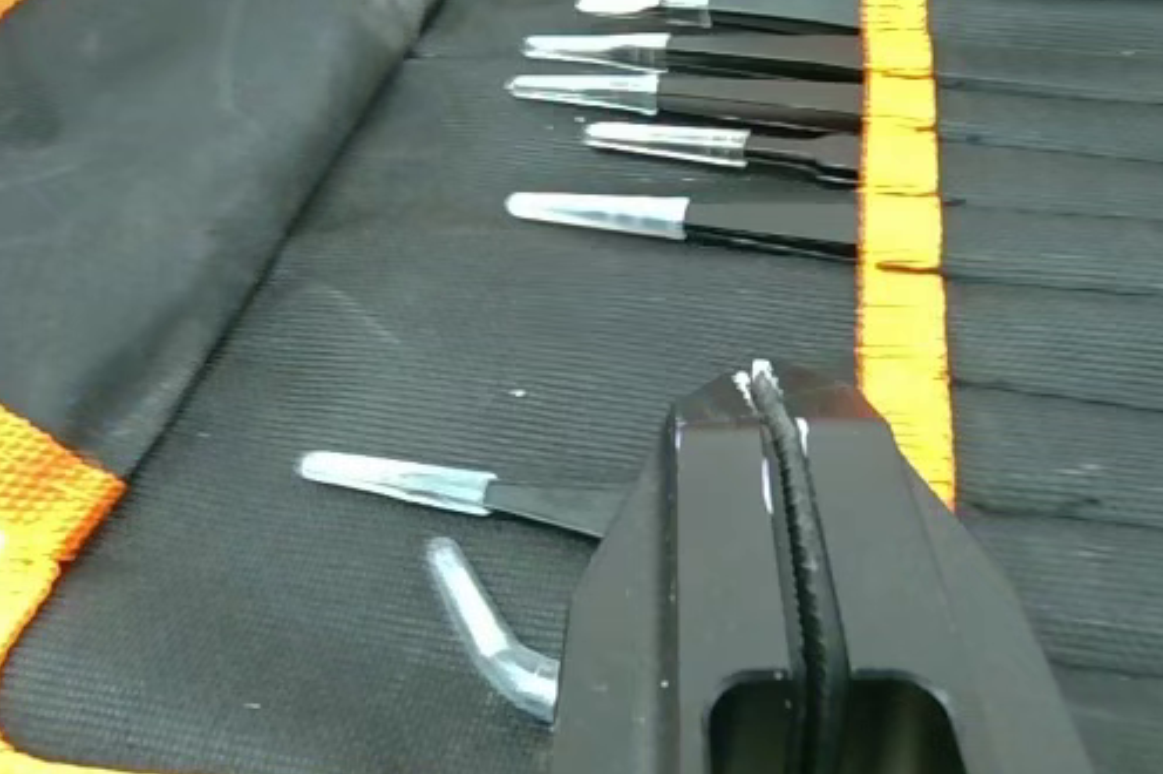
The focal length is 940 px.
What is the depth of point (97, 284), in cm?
11.7
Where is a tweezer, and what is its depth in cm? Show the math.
Location: (819, 106)
Edges: (507, 88), (860, 108)
Size in pixels = sqrt((860 - 507)^2 + (108 - 88)^2) = 354 px
Real size: about 5.8 cm
Depth = focal length * real size / size in pixels = 940 * 5.8 / 354 = 15.4 cm
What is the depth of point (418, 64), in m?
0.165
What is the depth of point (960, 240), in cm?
12.3
